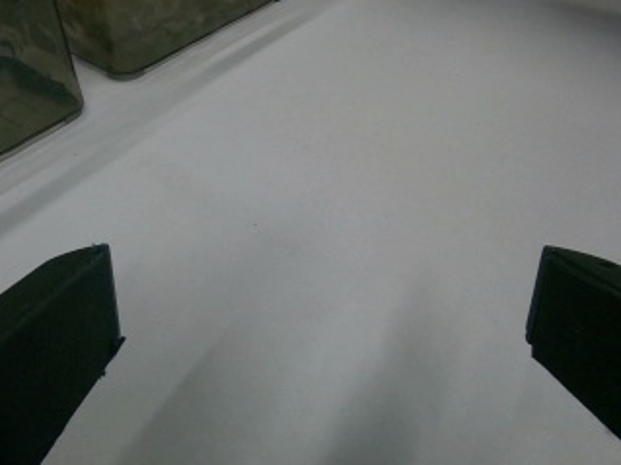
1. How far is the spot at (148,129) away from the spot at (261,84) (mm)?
Roughly 65 mm.
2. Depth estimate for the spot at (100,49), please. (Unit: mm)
Roughly 191 mm.
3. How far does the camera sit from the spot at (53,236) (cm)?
Roughly 14.0 cm.
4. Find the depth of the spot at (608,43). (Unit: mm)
Roughly 316 mm.
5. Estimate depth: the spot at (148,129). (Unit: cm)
Roughly 18.2 cm.
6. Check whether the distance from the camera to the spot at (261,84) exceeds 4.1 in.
Yes.
